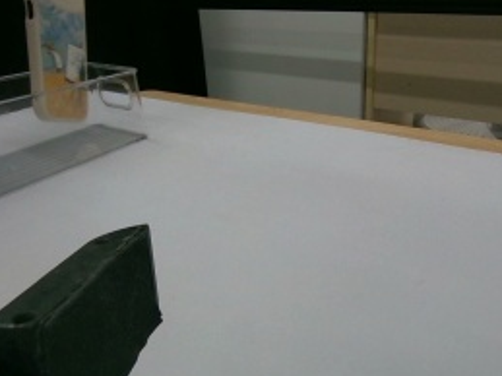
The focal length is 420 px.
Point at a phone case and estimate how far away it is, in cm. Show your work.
Position in the image: (55, 4)
Edge pixels: (30, 53), (86, 48)
Apparent span = √((86 - 30)² + (53 - 48)²) = 56 px
True span ≈ 5.5 cm
Depth = focal length × true span / apparent span = 420 × 5.5 / 56 = 41.2 cm
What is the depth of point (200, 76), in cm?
151.6
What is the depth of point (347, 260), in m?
0.26
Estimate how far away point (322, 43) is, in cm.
152.0
